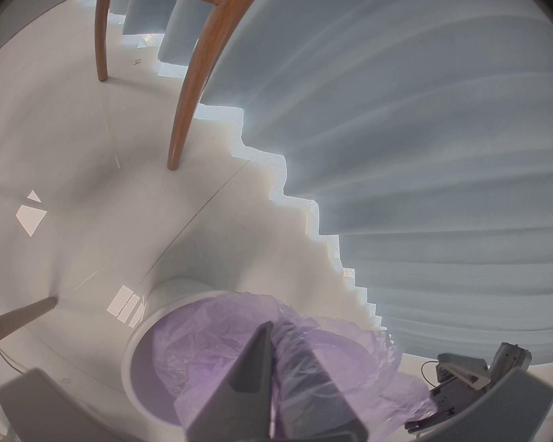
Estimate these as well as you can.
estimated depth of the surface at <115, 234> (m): 0.29
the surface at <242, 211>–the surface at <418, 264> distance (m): 0.59
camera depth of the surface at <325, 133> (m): 0.42
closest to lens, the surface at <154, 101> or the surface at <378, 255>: surface at <154, 101>
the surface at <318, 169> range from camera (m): 0.44
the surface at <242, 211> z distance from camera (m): 0.49
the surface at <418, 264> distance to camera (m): 0.46
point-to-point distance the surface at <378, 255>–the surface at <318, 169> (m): 0.39
